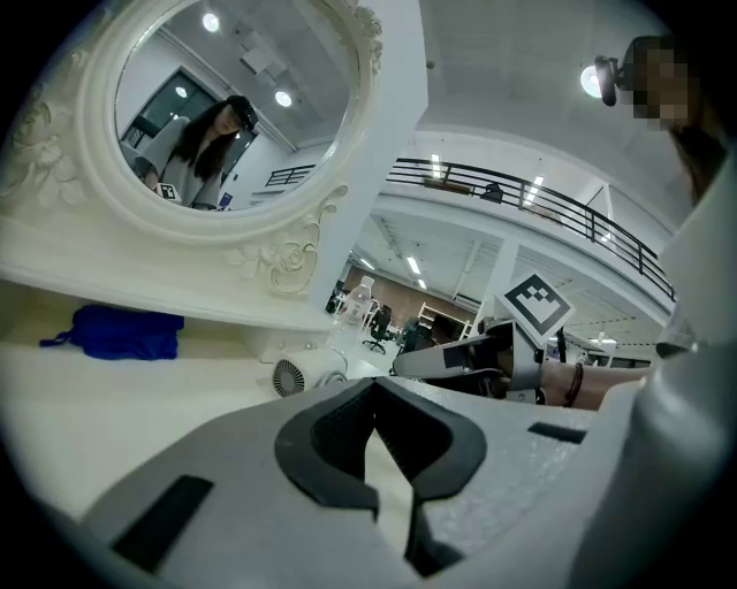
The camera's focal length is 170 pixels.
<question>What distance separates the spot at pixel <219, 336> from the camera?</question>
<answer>Estimated at 0.247 meters.</answer>
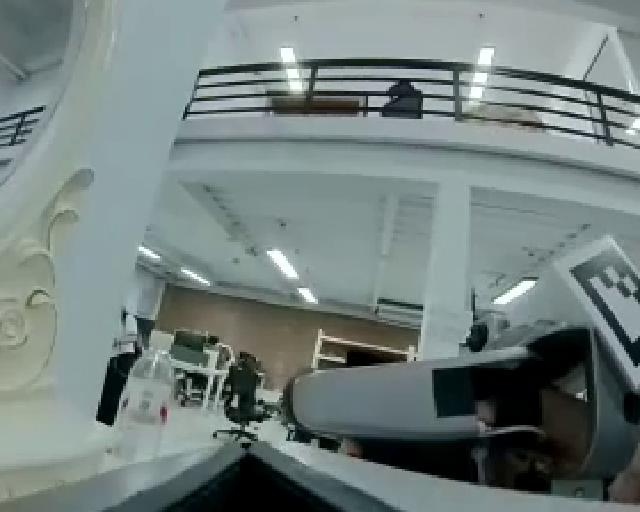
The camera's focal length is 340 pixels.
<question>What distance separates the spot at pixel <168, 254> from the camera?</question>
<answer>Estimated at 5.229 meters.</answer>
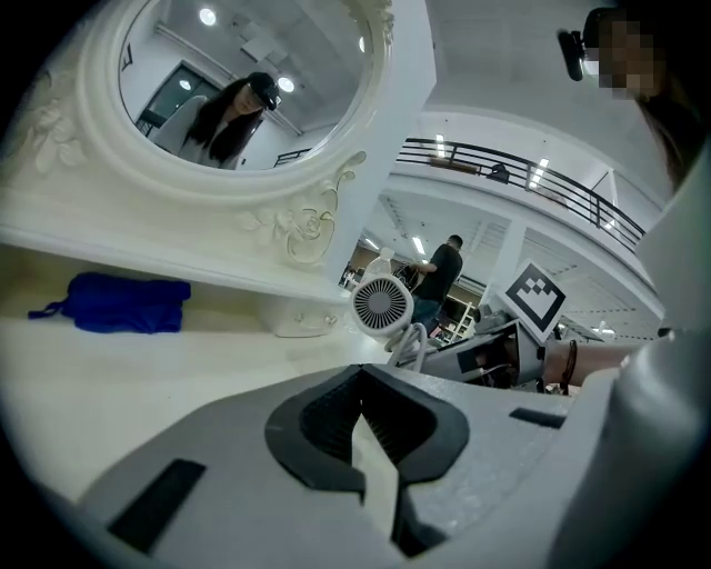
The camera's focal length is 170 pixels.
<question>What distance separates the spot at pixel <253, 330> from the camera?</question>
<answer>Estimated at 0.225 meters.</answer>
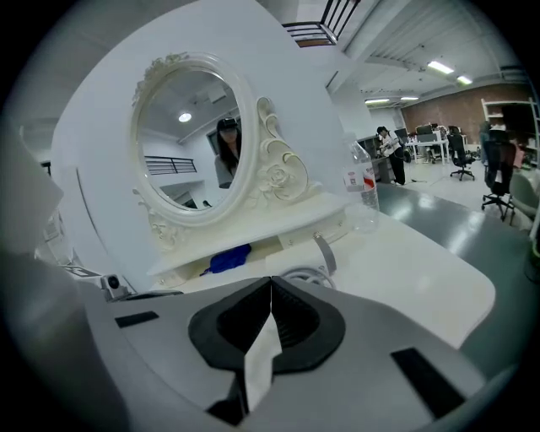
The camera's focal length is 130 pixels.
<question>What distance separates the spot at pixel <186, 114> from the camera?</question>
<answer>Estimated at 2.906 meters.</answer>
